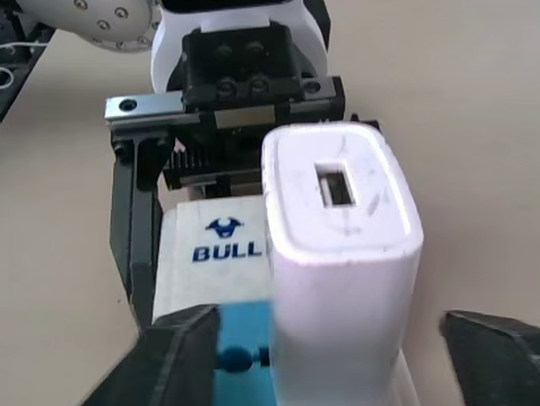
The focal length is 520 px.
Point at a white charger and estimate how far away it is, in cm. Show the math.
Position in the image: (345, 233)
Opposite edges: (272, 278), (417, 271)
Size in the image = sqrt((417 - 272)^2 + (278 - 271)^2) = 145 px
Real size ≈ 2.5 cm
Distance = focal length * real size / size in the image = 520 * 2.5 / 145 = 9.0 cm
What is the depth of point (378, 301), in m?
0.09
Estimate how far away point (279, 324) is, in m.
0.10
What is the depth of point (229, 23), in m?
0.18
